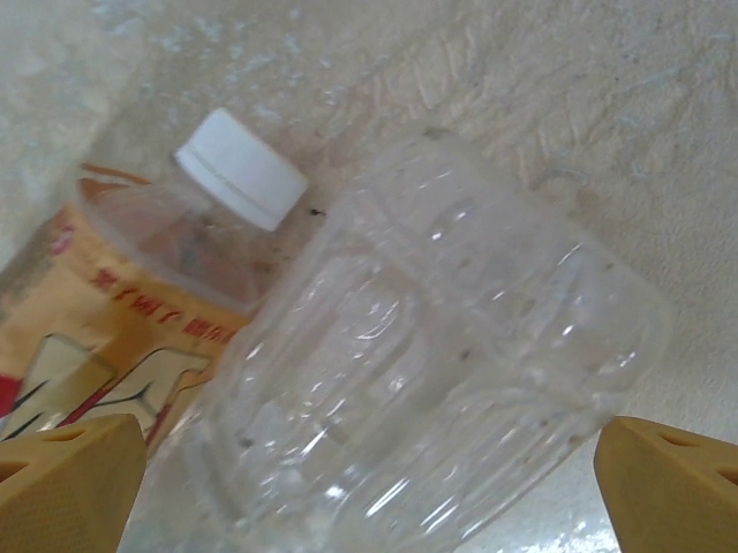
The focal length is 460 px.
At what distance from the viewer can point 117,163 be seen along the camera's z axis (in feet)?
0.503

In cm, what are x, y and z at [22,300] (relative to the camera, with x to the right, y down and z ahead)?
(-7.4, 0.6, 9.7)

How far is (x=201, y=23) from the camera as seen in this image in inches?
5.27

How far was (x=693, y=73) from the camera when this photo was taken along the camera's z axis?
9.5 centimetres

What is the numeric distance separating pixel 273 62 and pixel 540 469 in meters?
0.132

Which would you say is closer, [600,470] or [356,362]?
[600,470]

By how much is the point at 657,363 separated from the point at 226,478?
0.135 m

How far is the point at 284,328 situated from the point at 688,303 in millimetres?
105

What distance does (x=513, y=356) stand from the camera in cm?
11.6

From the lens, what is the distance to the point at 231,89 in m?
0.134

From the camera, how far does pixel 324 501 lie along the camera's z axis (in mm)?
142

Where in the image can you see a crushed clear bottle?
(438, 358)

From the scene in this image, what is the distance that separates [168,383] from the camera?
10.4 centimetres

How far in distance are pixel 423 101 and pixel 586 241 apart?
53mm

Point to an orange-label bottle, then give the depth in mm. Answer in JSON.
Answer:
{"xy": [140, 289], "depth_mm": 94}

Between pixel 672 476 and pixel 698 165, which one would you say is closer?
pixel 672 476

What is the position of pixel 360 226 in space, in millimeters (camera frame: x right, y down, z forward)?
(-2, -13, 126)

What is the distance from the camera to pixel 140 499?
17.4 centimetres
